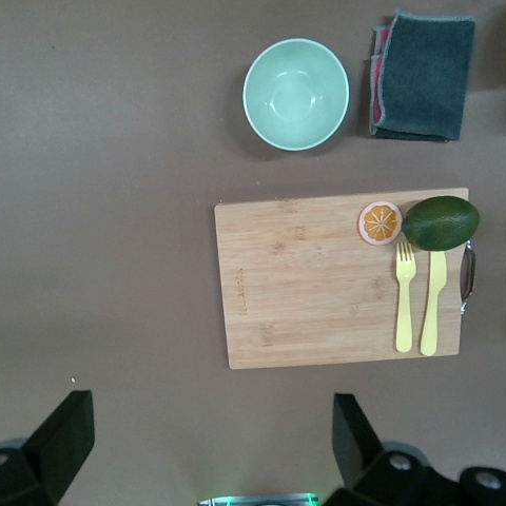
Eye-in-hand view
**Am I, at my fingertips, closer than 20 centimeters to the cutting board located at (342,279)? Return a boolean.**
false

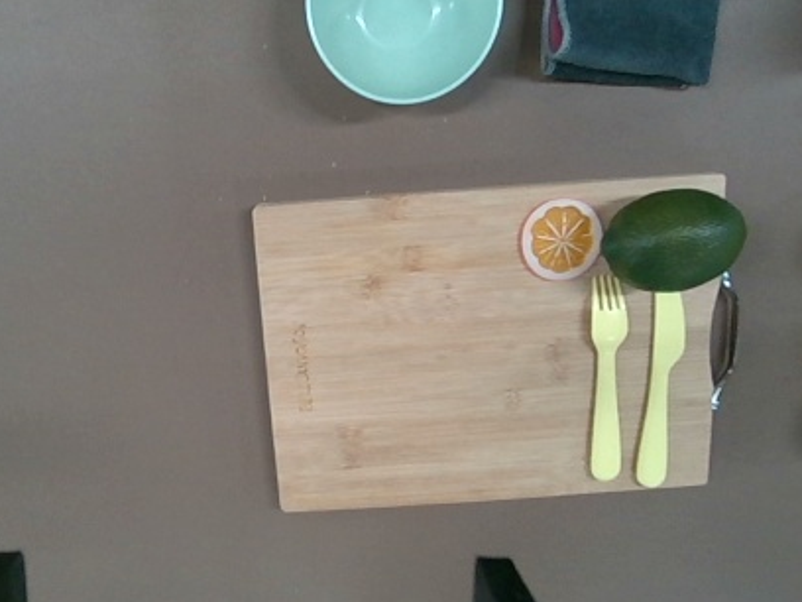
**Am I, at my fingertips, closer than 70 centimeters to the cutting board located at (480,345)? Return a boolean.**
true

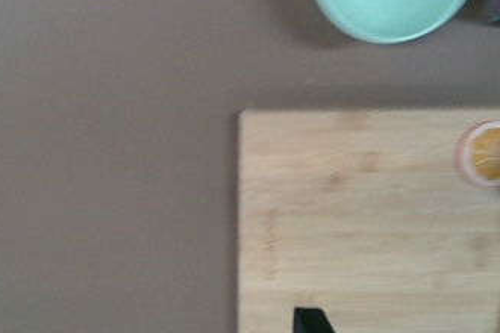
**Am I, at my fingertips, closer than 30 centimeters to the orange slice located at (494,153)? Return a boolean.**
false

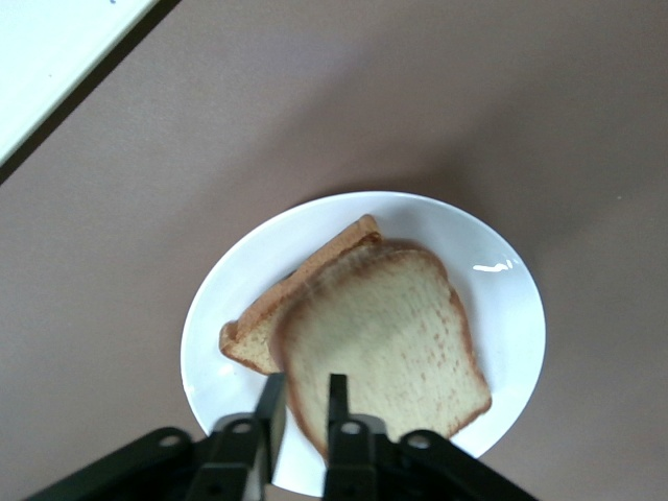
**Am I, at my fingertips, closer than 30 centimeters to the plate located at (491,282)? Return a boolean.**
true

